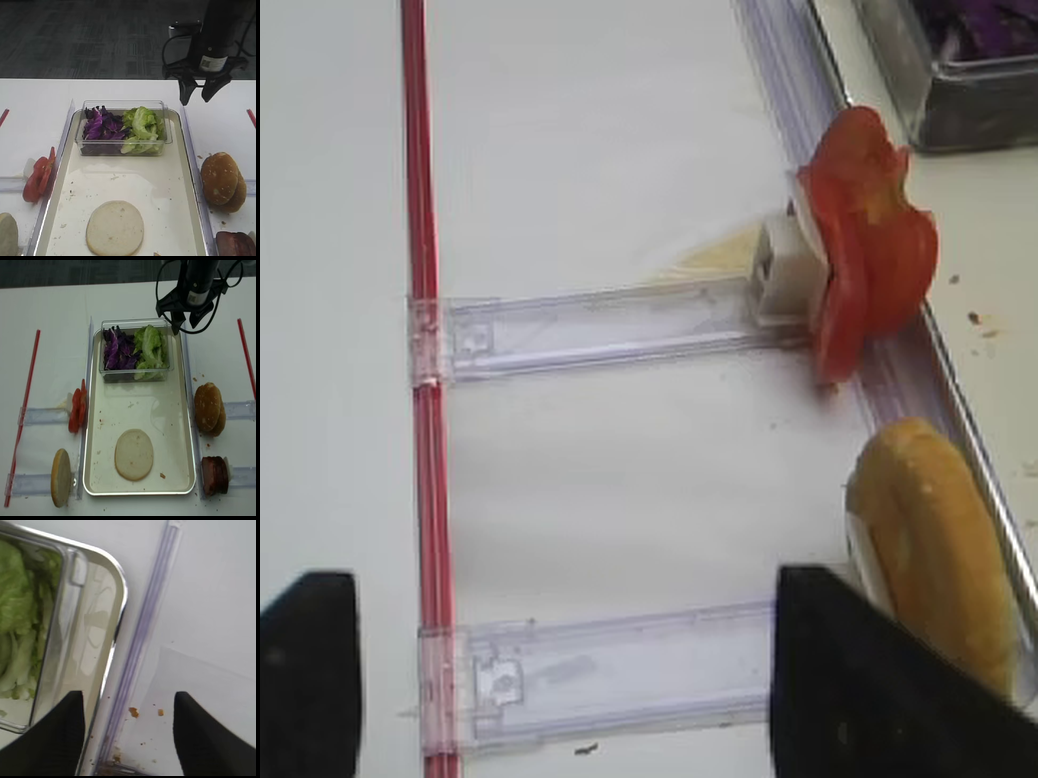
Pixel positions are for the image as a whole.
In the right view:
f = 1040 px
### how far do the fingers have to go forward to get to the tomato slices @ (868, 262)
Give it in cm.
Around 20.0 centimeters to go.

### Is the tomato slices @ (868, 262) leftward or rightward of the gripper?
Right, that's it.

